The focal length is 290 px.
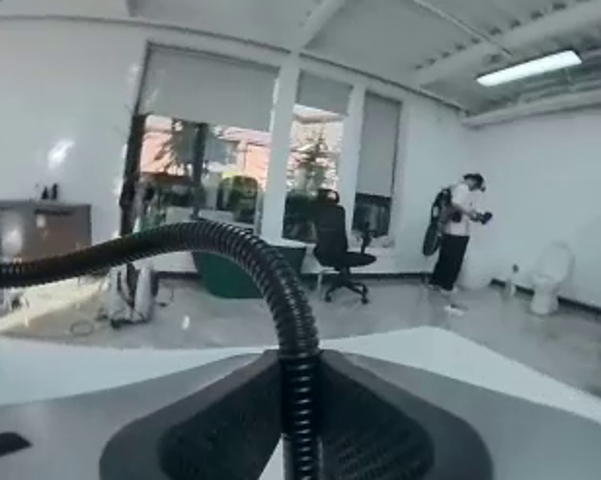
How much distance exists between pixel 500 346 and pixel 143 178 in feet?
12.489

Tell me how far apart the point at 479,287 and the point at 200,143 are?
4.093 m

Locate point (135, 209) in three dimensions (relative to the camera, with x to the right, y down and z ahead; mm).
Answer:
(-1807, -307, 2966)

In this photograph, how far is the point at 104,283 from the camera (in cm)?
257.0

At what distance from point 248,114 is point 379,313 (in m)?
2.616

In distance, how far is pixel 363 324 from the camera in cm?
246.1

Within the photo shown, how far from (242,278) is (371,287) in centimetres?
163.6

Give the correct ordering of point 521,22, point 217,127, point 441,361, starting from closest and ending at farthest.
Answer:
point 441,361 → point 521,22 → point 217,127

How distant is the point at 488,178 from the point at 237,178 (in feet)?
12.005

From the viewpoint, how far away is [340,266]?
3.098m

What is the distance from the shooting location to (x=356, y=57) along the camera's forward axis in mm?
3249

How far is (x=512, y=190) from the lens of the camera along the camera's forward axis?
11.793 feet

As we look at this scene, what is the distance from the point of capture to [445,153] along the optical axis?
159.66 inches

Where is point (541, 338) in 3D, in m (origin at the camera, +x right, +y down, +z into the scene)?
(2.119, 0.918, 2.136)

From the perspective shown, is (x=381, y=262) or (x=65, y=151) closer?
(x=65, y=151)

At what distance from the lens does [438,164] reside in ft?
13.247

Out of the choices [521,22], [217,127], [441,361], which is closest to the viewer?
[441,361]

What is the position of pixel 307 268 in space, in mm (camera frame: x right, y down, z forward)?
(82, 340, 3506)

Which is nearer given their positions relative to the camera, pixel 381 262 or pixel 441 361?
pixel 441 361

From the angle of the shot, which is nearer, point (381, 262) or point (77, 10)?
point (77, 10)

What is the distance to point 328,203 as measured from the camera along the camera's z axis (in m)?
3.474

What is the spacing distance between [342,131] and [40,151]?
353.1cm

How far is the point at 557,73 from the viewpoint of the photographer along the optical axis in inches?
97.41
